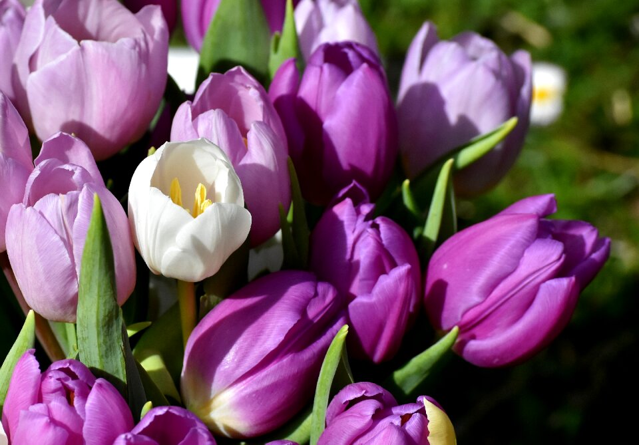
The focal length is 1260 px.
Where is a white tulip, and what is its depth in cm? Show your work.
Position in the image: (187, 210)
Endpoints: (186, 142), (188, 281)
Size in pixels = √((188 - 186)² + (281 - 142)²) = 139 px
Real size ≈ 4.5 cm
Depth = focal length · real size / size in pixels = 1260 · 4.5 / 139 = 40.8 cm
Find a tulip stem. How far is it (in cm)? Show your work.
Position in the image: (186, 308)
Endpoints: (185, 346), (186, 281)
Size in pixels = √((186 - 185)² + (346 - 281)²) = 65 px
Real size ≈ 2.3 cm
Depth = focal length · real size / size in pixels = 1260 · 2.3 / 65 = 44.6 cm
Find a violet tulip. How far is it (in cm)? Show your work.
Position in the image: (64, 229)
Endpoints: (60, 320), (68, 134)
Size in pixels = √((68 - 60)² + (320 - 134)²) = 186 px
Real size ≈ 6.0 cm
Depth = focal length · real size / size in pixels = 1260 · 6.0 / 186 = 40.6 cm
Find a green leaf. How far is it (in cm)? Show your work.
Position in the image: (99, 303)
Endpoints: (95, 193), (121, 389)
Size in pixels = √((121 - 95)² + (389 - 193)²) = 198 px
Real size ≈ 6.3 cm
Depth = focal length · real size / size in pixels = 1260 · 6.3 / 198 = 40.1 cm
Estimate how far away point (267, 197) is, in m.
0.442
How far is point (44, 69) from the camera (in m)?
0.451
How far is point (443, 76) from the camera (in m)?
0.545
